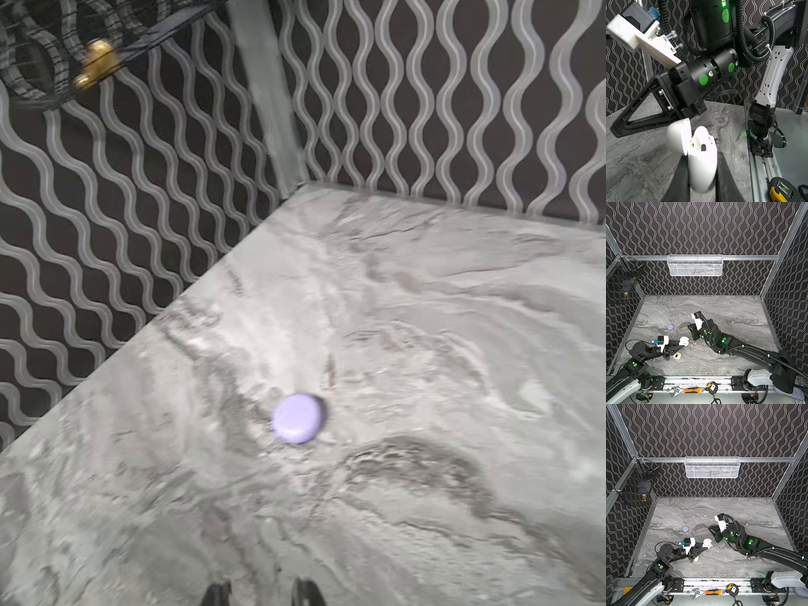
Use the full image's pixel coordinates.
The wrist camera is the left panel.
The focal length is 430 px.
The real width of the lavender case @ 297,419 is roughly 50 mm.
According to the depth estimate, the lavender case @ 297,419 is 411 mm from the camera.
